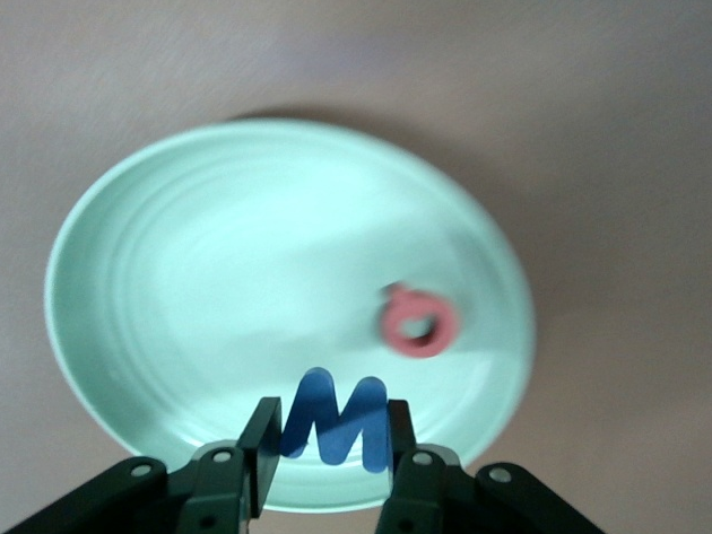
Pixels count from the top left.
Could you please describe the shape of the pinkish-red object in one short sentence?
It is a ring with a small nub sticking out at the top left.
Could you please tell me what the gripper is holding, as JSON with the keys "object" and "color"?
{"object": "letter M", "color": "blue"}
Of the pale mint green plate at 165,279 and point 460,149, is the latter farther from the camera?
no
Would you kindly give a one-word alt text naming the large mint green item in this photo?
Plate
